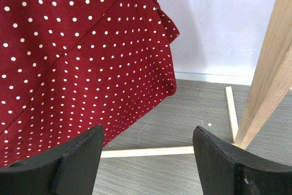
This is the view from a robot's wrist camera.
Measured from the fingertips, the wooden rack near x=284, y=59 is 3.9 inches away.
